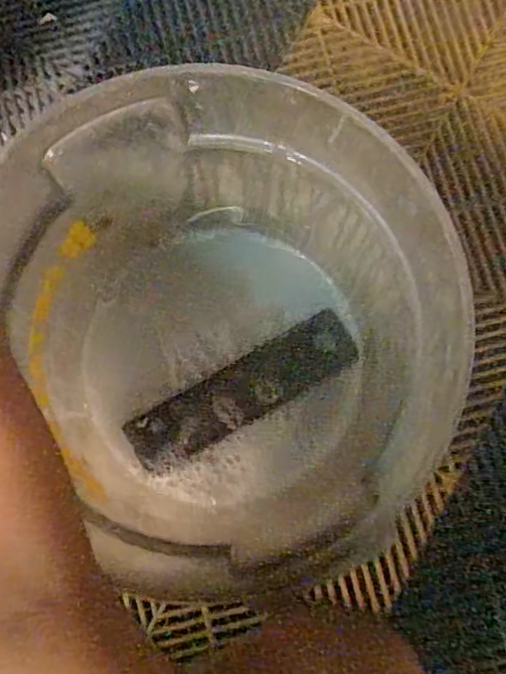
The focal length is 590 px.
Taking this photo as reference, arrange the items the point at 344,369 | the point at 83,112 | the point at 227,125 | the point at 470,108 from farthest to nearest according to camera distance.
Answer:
the point at 470,108
the point at 344,369
the point at 227,125
the point at 83,112

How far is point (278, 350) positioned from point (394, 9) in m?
0.413

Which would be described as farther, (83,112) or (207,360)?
(207,360)

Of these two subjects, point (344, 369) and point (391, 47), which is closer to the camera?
point (344, 369)

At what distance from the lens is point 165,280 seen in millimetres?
582

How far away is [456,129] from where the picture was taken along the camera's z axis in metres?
0.630

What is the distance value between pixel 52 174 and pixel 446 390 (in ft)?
0.948

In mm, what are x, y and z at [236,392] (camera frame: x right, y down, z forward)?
(-15, 52, 550)

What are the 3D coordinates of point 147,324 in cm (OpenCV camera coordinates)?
(-10.3, -1.2, 57.3)

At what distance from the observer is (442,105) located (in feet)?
2.105

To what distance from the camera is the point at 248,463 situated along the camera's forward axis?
533 mm

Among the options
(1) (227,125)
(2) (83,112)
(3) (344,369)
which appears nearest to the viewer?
(2) (83,112)

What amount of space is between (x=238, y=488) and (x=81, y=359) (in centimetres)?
18.9

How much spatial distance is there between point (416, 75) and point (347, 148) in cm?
34.3

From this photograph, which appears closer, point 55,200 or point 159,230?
point 55,200

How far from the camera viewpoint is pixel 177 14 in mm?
682

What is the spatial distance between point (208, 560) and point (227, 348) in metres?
0.236

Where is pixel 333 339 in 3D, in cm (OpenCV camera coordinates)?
(7.4, 0.2, 54.9)

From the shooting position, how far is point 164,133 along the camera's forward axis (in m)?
0.412

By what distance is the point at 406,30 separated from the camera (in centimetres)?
65.7

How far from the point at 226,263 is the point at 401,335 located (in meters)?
0.217

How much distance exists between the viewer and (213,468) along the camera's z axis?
1.760 ft

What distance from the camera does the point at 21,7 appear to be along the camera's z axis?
0.667 m
